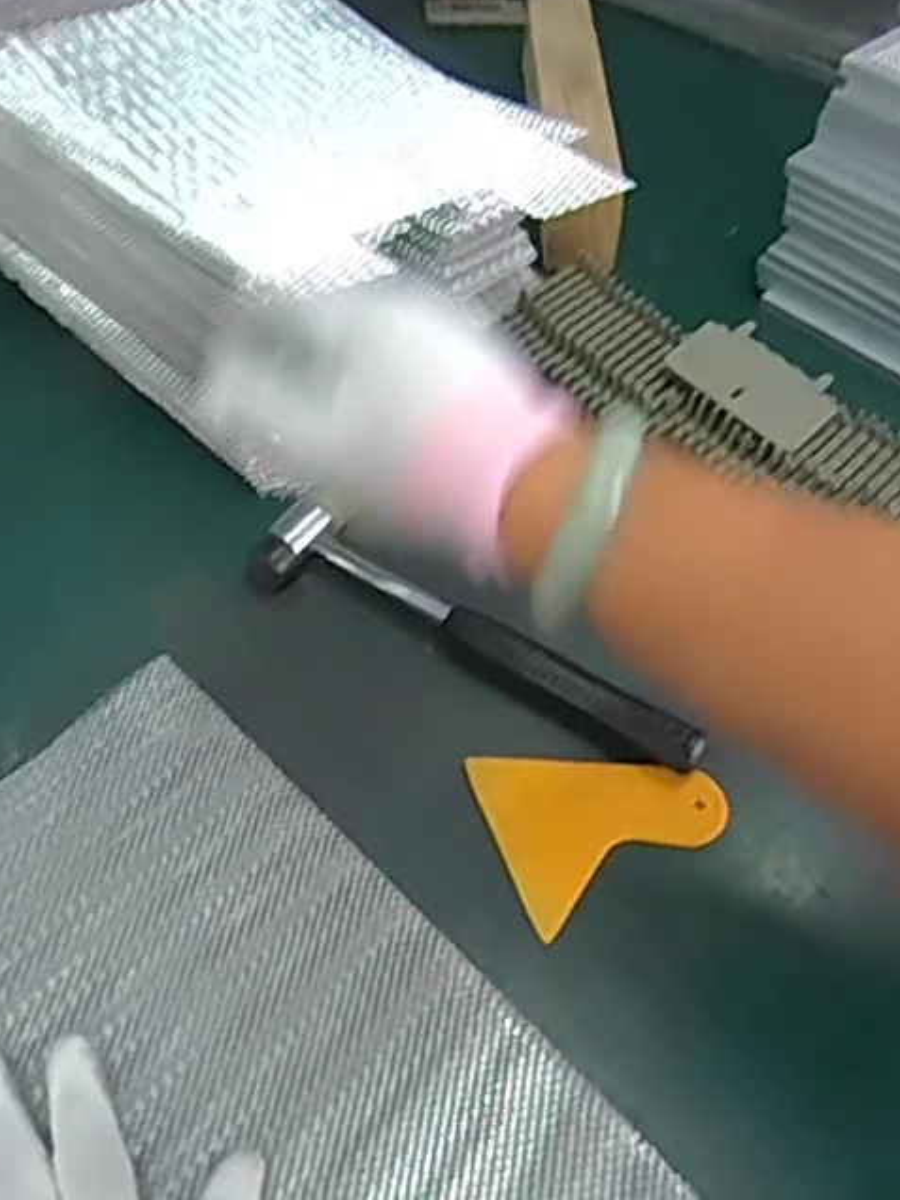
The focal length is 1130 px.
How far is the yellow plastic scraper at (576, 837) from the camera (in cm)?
49.4
